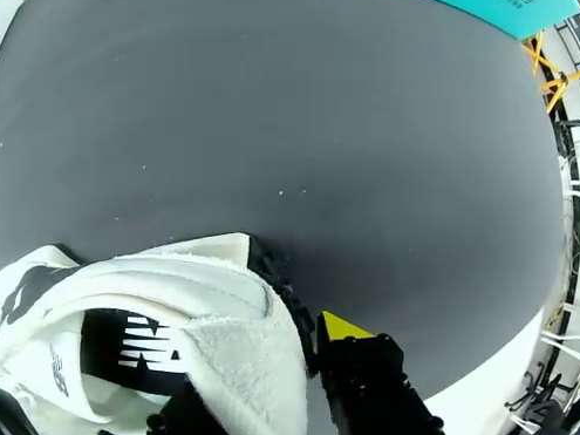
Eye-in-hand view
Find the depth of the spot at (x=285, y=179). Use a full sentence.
The z-distance from the camera to the spot at (x=285, y=179) is 14.4 cm.
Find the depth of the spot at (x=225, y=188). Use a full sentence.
The z-distance from the camera to the spot at (x=225, y=188) is 14.0 cm.
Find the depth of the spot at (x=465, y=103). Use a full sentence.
The z-distance from the camera to the spot at (x=465, y=103) is 15.9 cm.
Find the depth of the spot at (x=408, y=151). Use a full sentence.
The z-distance from the camera to the spot at (x=408, y=151) is 15.3 cm.
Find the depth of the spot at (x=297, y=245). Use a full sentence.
The z-distance from the camera to the spot at (x=297, y=245) is 14.7 cm.
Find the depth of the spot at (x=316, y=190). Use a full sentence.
The z-distance from the camera to the spot at (x=316, y=190) is 14.7 cm.
